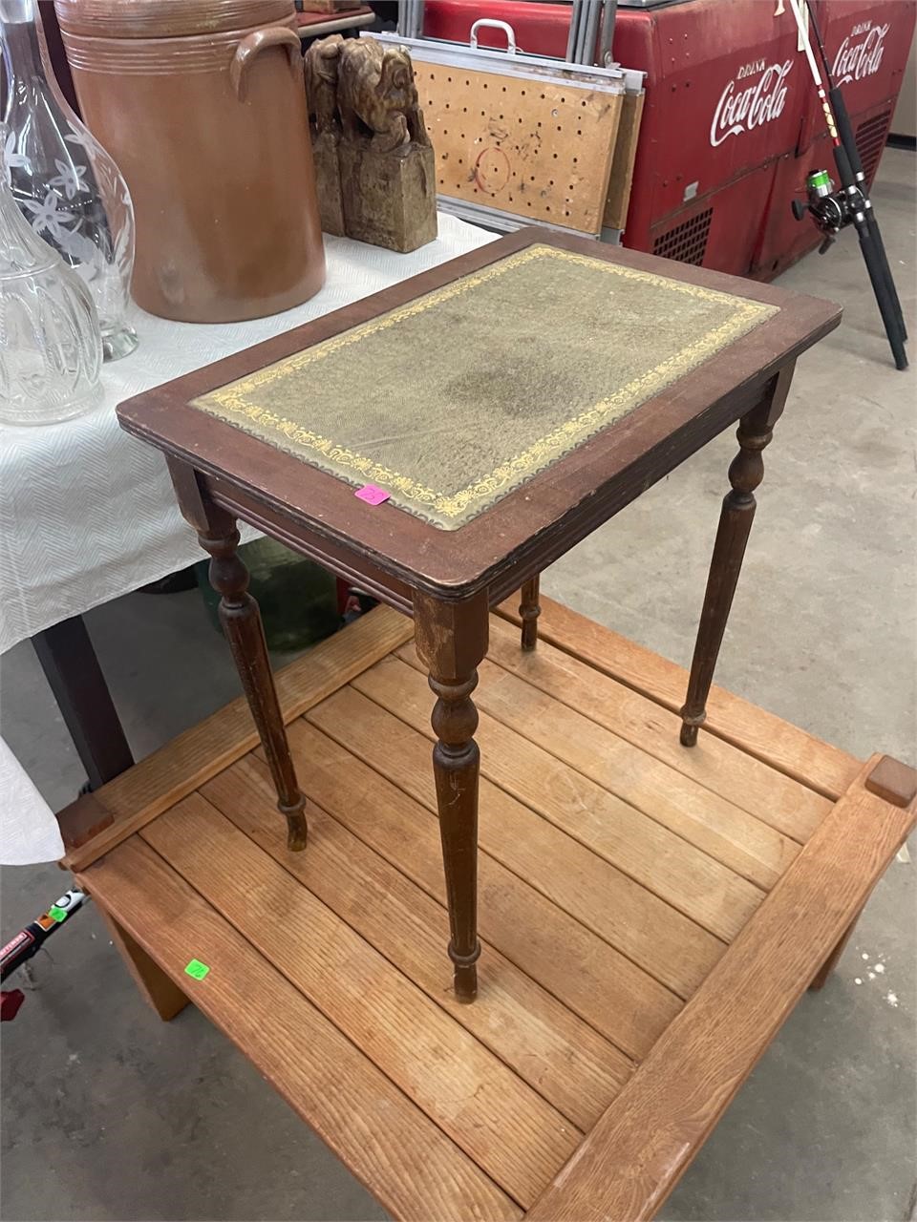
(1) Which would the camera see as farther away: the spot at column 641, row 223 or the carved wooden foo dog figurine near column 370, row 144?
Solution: The spot at column 641, row 223.
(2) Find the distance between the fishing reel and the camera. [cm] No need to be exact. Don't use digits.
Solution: Two hundred eighteen centimetres.
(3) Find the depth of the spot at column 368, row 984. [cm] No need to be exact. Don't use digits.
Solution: One hundred six centimetres.
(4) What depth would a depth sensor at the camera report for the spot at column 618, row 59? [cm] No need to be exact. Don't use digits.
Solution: One hundred seventy-six centimetres.
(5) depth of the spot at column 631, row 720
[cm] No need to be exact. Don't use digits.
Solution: One hundred thirty-one centimetres.
